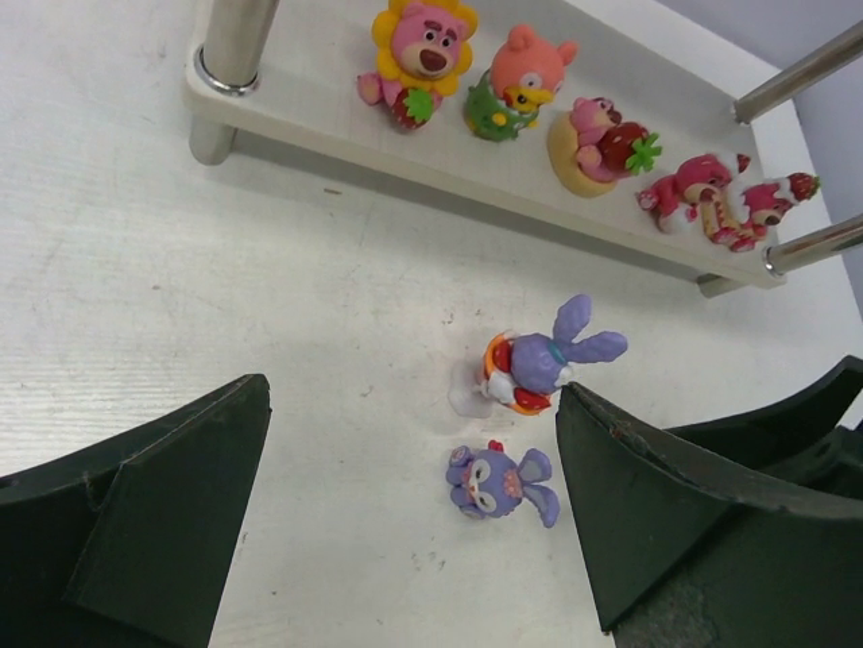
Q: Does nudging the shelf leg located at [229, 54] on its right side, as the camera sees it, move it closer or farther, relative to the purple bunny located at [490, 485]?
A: farther
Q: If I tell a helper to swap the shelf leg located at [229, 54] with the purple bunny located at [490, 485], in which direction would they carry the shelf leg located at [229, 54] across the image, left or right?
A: right
